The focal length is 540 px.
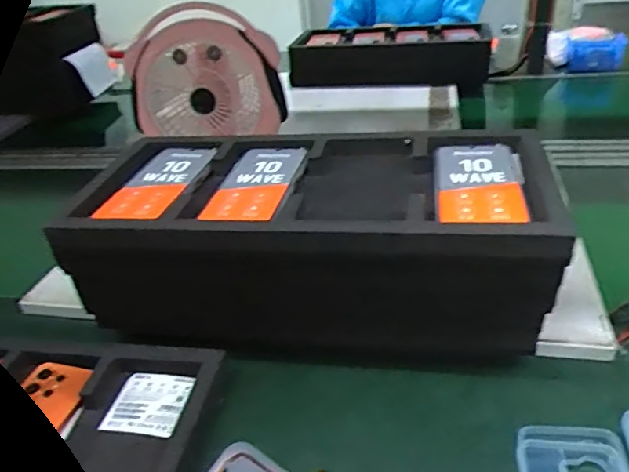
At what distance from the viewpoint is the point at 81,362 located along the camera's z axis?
588mm

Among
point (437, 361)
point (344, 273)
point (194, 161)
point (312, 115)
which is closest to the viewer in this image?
point (344, 273)

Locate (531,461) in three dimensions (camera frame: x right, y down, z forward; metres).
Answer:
(0.186, 0.194, 0.464)

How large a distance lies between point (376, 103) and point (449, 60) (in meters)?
0.23

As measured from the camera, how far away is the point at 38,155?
1.13 meters

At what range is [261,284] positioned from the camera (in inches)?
20.52

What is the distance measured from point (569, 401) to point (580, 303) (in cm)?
11.6

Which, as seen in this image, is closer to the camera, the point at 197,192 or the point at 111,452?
the point at 111,452

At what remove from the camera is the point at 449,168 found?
0.56m

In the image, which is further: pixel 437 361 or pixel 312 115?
pixel 312 115

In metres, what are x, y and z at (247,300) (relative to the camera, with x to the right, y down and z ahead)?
(-0.067, 0.065, 0.542)

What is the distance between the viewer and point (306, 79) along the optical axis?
132.6 centimetres

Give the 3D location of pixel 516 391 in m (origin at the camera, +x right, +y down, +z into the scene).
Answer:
(0.193, 0.149, 0.515)

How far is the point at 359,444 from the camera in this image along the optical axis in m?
0.49

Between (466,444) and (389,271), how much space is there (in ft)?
0.55

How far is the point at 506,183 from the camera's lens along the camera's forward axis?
1.716 feet

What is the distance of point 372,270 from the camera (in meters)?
0.49

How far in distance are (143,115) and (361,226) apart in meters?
0.70

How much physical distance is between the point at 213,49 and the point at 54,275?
1.375ft

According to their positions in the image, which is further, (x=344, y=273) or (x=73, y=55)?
(x=73, y=55)

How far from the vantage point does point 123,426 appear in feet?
1.74

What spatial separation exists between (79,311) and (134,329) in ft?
0.41

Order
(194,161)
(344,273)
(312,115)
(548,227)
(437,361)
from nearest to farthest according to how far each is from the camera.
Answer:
(548,227), (344,273), (437,361), (194,161), (312,115)
